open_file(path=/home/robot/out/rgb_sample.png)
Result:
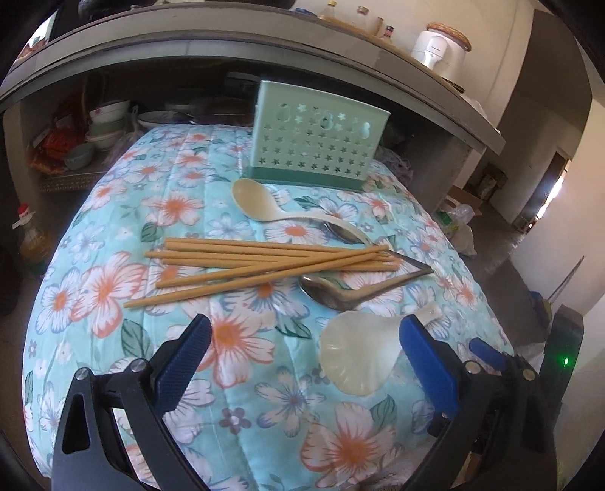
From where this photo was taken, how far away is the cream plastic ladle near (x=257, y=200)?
Roughly 25.2 centimeters

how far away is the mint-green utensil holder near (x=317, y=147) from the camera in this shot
Roughly 29.8 centimeters

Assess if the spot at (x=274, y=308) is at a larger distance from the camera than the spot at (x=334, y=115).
No

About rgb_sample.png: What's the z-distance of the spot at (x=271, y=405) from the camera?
Roughly 12.0 centimeters

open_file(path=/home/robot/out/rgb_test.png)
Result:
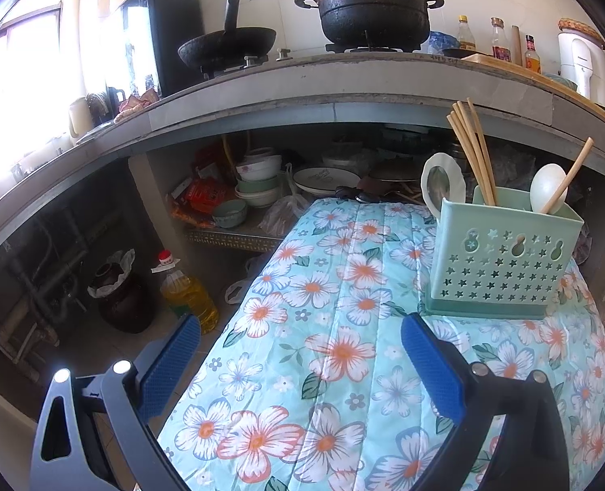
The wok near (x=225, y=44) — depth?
Roughly 45.8 centimeters

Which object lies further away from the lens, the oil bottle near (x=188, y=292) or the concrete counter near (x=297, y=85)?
The oil bottle

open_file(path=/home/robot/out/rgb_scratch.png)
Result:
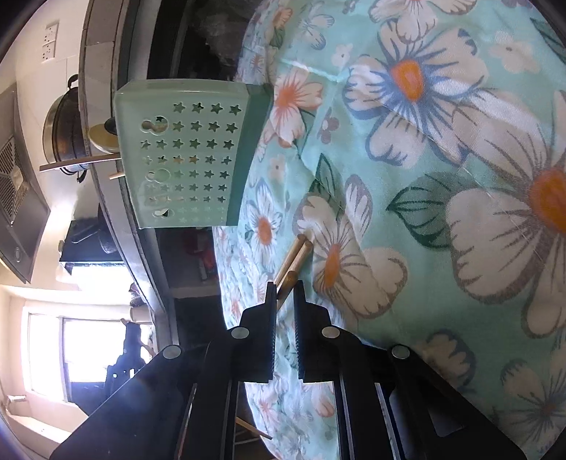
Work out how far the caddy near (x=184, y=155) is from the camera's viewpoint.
Roughly 19.4 centimeters

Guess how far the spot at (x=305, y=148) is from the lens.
Roughly 12.2 centimeters

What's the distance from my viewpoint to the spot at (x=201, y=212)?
Roughly 26.2 centimeters

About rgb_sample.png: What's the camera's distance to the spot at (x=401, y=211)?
Roughly 36.5 centimeters

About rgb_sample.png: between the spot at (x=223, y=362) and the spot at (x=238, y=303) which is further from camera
The spot at (x=238, y=303)

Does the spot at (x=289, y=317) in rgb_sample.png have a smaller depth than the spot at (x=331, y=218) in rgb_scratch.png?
No

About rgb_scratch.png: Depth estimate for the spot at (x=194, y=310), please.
Roughly 119.7 centimeters

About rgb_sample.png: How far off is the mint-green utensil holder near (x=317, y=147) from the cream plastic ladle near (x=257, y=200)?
Roughly 12.2 centimeters

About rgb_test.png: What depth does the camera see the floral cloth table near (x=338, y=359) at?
Roughly 22.8 centimeters

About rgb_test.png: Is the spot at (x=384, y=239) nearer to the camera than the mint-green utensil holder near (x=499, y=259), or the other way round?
The mint-green utensil holder near (x=499, y=259)

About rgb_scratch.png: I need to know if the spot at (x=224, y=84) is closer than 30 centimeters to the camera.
Yes

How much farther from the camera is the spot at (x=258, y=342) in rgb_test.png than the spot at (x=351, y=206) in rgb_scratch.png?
15.8 centimeters

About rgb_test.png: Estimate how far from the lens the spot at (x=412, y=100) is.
Roughly 28.5 centimeters

